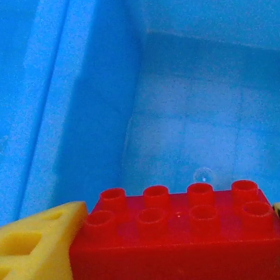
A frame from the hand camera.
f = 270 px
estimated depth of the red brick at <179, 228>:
75 millimetres
